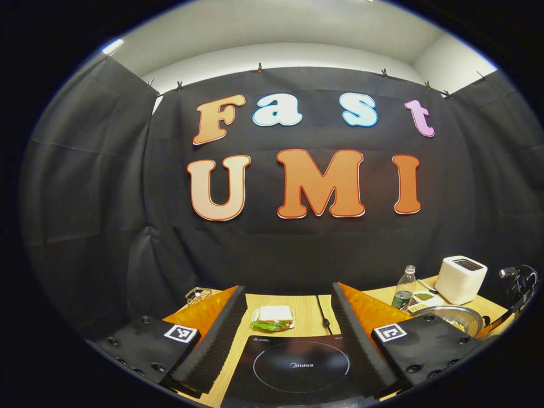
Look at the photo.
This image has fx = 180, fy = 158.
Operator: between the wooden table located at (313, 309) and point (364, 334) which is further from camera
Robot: wooden table located at (313, 309)
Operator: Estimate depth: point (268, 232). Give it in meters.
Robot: 0.670
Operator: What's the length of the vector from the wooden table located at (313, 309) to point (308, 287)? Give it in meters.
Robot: 0.153
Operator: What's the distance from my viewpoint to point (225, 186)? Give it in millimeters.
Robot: 698
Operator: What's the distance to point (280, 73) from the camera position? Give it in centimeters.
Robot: 71.7
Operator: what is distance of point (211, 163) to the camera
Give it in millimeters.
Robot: 707
